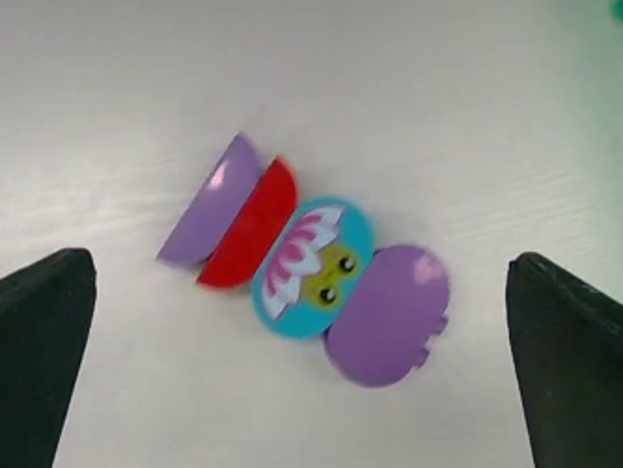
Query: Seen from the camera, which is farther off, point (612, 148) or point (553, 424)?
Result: point (612, 148)
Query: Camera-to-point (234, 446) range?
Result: 33.3 cm
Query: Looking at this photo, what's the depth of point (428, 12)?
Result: 35.2 cm
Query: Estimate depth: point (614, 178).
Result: 35.3 cm
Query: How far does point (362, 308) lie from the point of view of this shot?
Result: 30.8 cm
